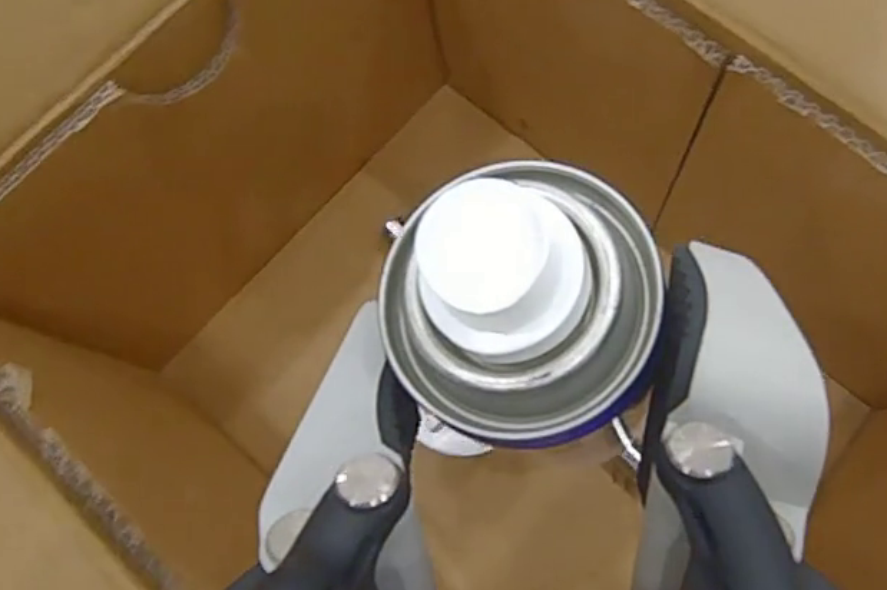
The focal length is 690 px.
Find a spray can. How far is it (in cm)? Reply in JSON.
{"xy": [519, 320], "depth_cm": 9.5}
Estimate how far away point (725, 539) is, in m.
0.075
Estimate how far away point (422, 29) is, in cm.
33.9
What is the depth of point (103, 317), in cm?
29.0
